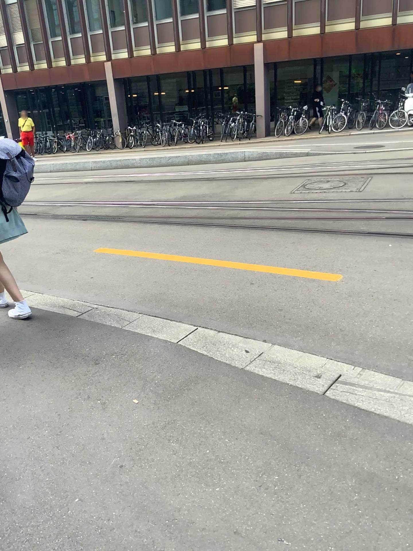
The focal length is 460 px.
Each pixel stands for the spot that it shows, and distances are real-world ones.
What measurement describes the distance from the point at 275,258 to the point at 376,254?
0.97 metres

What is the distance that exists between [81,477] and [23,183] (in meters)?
2.22

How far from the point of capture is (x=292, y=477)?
6.03 feet

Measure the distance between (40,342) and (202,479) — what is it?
5.61 ft

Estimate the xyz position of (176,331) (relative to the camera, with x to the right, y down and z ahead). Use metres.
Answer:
(-0.20, 0.43, 3.16)

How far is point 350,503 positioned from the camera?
170 centimetres

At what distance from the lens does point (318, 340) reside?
2975 millimetres

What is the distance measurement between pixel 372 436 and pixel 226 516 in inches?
30.6

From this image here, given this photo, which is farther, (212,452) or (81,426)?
(81,426)

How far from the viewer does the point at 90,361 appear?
2.79 meters

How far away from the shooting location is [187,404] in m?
2.34

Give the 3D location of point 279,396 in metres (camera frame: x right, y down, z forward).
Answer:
(0.39, 0.66, 2.38)

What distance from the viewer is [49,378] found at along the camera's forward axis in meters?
2.64

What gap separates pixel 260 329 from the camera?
3.18 m

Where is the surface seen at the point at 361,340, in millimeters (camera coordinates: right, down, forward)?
(994, 450, 2918)

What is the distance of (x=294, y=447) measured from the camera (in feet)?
6.56

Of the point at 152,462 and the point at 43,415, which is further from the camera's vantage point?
the point at 43,415

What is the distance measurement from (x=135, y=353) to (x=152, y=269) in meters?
1.88

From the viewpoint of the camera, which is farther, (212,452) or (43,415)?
(43,415)

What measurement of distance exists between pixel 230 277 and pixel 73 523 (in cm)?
276

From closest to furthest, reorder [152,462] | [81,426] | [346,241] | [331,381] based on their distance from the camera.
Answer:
[152,462] < [81,426] < [331,381] < [346,241]

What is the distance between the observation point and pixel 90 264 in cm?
498

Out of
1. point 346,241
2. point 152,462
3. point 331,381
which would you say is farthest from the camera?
point 346,241
